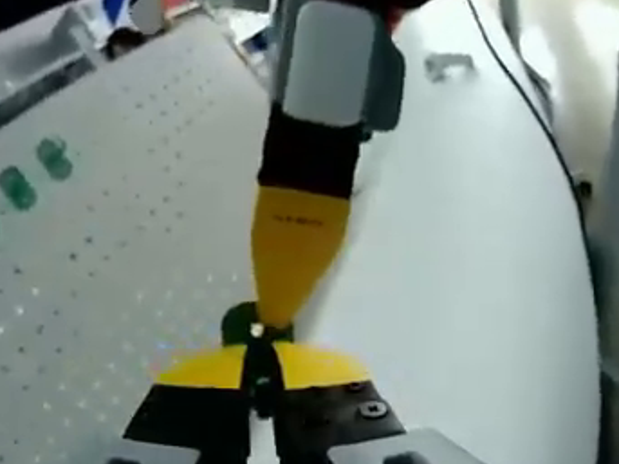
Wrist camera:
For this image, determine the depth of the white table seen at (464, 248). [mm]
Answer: 387 mm
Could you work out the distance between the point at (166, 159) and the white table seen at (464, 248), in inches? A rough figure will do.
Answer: 14 in
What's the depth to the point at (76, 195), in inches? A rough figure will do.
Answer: 13 in
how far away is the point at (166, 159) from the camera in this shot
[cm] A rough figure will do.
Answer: 42 cm
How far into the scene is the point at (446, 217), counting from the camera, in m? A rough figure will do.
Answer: 0.44 m
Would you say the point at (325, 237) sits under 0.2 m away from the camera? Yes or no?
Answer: yes
